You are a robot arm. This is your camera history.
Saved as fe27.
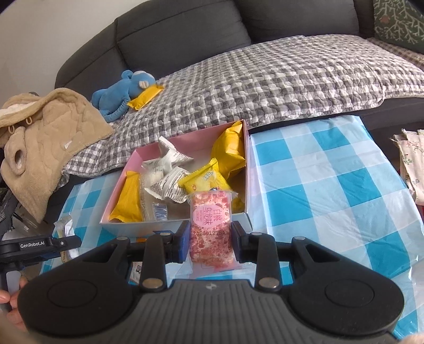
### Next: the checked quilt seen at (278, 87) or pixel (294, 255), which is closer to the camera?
Pixel (294, 255)

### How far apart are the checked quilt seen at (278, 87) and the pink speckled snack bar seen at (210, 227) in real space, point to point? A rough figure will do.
34 centimeters

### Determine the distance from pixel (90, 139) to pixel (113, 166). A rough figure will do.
20 centimeters

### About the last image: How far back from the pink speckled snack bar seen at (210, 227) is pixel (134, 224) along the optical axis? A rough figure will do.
14 centimeters

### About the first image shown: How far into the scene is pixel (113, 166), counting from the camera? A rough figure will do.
46 centimeters

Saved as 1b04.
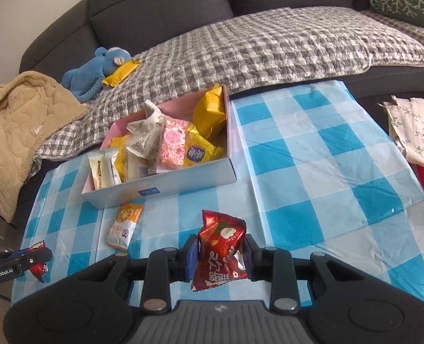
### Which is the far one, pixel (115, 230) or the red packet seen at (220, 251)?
Pixel (115, 230)

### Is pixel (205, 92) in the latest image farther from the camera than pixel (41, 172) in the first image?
No

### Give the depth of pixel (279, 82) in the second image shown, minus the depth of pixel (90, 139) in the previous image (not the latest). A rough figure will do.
-16 centimeters

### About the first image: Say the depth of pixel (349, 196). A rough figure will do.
22 centimeters

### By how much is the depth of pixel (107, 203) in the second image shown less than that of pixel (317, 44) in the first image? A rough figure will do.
14 centimeters

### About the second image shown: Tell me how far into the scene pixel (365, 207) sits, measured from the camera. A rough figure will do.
21 centimeters

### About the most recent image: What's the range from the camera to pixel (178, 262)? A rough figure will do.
9 centimeters

